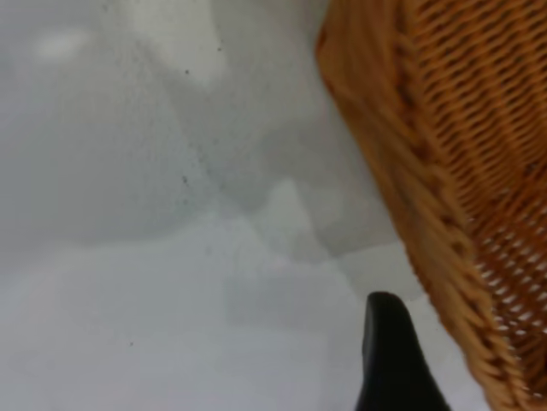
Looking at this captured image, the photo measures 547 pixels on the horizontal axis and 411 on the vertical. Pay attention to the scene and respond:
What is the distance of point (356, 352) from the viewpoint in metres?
0.289

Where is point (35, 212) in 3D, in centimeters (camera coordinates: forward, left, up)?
(19.7, 9.1, 0.0)

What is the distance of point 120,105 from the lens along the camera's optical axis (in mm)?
199

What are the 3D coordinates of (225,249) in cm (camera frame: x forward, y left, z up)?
(23.5, 2.4, -1.7)

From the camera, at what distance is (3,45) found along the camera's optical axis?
17.7cm

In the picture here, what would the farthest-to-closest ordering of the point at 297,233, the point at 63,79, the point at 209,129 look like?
1. the point at 297,233
2. the point at 209,129
3. the point at 63,79

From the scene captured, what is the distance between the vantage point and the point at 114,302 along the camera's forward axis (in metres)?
0.221

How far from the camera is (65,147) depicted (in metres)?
0.195

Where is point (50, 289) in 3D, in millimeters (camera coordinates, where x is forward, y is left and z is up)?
(209, 90, -31)

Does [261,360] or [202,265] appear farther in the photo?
[261,360]

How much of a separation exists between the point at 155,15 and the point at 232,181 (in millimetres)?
72

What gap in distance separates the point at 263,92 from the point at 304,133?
0.027 metres

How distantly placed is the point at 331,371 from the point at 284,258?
0.259ft

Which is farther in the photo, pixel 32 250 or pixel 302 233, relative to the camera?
pixel 302 233

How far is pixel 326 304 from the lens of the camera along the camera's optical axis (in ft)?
0.885

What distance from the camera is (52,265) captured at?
0.206 meters

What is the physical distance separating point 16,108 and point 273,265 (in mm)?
126

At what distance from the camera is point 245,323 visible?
253 millimetres

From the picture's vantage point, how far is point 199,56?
205 millimetres

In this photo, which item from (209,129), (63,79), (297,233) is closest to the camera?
(63,79)

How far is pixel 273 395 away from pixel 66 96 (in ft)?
0.583

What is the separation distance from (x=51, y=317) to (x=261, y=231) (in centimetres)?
9.4

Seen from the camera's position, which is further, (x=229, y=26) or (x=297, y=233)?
(x=297, y=233)
